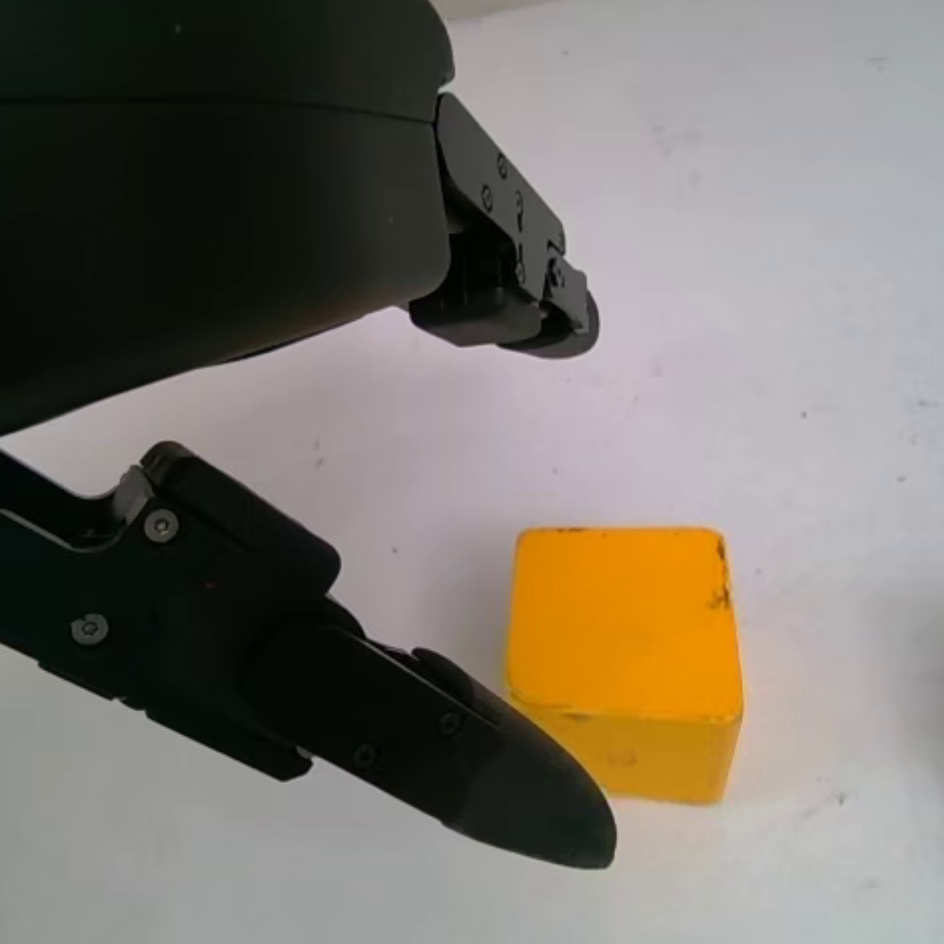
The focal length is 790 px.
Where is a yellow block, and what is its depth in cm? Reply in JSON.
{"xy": [625, 669], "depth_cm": 15.0}
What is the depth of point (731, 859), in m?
0.169
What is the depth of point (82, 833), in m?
0.207
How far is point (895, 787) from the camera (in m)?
0.169
